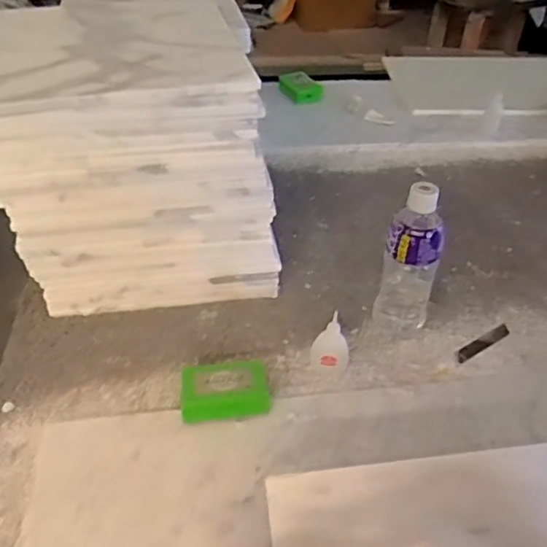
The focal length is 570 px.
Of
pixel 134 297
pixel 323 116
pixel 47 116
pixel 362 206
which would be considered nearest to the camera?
pixel 47 116

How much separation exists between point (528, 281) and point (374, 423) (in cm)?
35.3

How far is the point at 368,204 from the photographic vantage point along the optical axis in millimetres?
949

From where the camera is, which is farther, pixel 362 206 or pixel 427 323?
pixel 362 206

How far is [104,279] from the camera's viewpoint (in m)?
0.731

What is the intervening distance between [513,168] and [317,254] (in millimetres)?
453

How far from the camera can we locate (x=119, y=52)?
2.180 feet

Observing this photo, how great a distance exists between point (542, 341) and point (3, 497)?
25.49 inches

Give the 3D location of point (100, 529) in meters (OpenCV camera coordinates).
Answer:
(-0.160, 0.236, 0.528)

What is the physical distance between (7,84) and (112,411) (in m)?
0.365

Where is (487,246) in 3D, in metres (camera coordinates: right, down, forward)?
(0.325, -0.042, 0.870)

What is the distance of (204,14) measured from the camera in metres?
0.761

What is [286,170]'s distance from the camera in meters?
1.052

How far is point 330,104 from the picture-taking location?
1201 millimetres

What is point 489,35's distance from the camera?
8.017ft

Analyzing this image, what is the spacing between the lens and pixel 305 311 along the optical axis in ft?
2.558

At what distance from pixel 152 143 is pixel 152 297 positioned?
0.736 ft

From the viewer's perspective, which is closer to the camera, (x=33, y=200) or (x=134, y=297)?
(x=33, y=200)

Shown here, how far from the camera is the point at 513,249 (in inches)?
34.03

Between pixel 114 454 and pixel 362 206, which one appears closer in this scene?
pixel 114 454

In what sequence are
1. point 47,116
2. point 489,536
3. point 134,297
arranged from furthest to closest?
point 134,297 > point 47,116 > point 489,536

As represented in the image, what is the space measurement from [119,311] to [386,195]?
482 mm

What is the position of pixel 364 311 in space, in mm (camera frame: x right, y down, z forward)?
(124, 52, 780)
